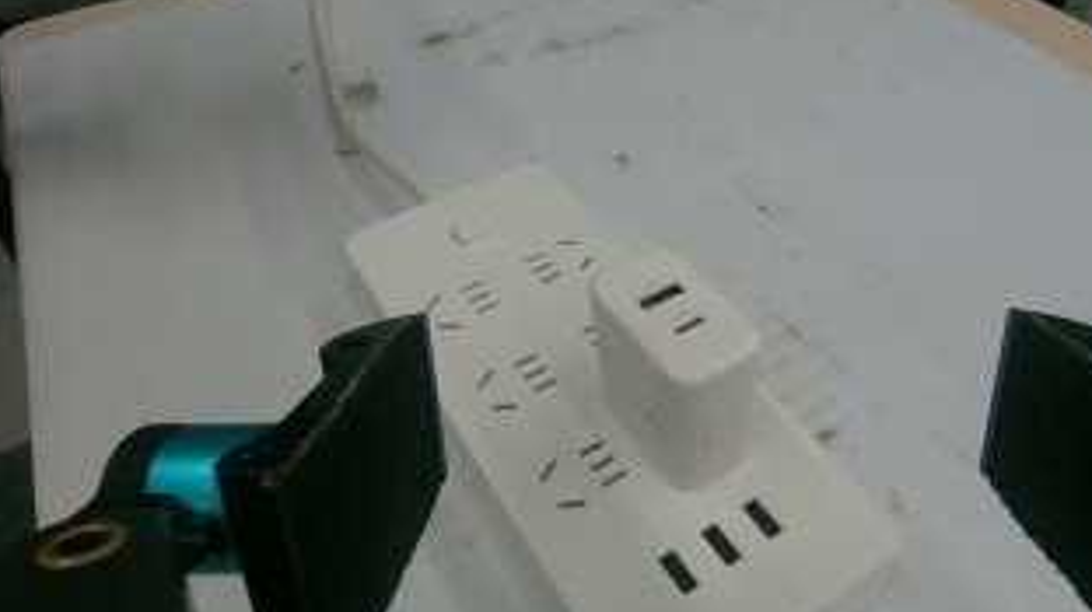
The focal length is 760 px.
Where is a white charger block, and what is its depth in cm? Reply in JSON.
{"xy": [677, 340], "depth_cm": 18.6}
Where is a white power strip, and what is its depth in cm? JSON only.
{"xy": [701, 582], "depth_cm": 19.8}
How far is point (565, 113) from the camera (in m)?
0.391
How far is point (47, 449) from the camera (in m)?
0.269
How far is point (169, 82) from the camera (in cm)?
42.1
